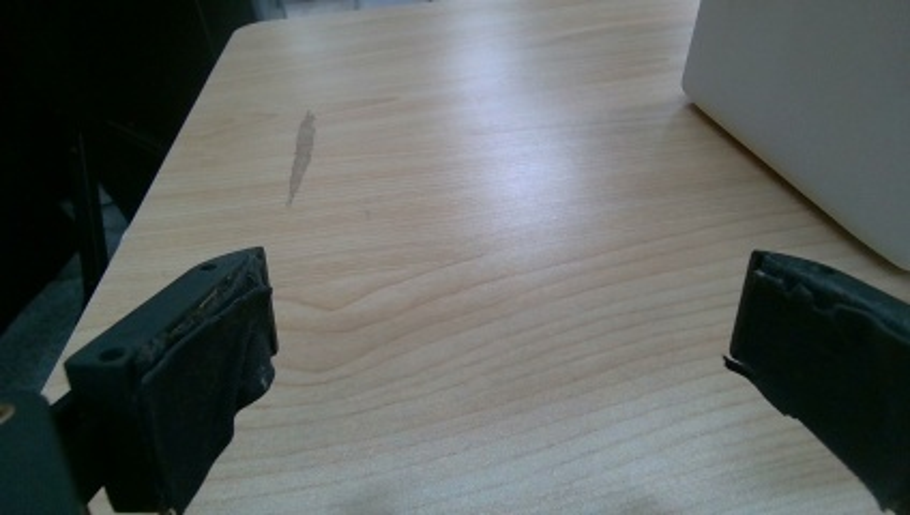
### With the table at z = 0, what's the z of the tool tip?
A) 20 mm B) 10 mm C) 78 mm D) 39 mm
D) 39 mm

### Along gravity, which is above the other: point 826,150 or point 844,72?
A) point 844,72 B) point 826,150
A) point 844,72

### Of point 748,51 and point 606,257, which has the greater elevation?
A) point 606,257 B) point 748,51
B) point 748,51

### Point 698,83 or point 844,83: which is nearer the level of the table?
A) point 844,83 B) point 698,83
B) point 698,83

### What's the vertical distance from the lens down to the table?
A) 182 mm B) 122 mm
B) 122 mm

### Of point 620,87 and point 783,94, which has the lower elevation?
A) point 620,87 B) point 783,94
A) point 620,87

